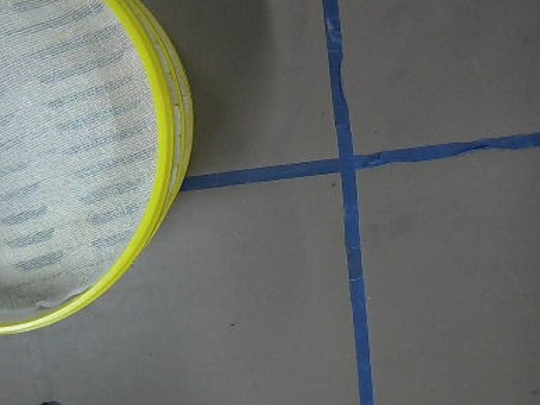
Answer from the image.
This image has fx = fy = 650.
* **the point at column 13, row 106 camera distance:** 0.357 m
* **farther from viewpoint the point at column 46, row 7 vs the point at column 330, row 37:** the point at column 330, row 37
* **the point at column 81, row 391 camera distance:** 0.487 m
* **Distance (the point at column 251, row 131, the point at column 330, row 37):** 0.081 m
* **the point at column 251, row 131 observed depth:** 0.451 m
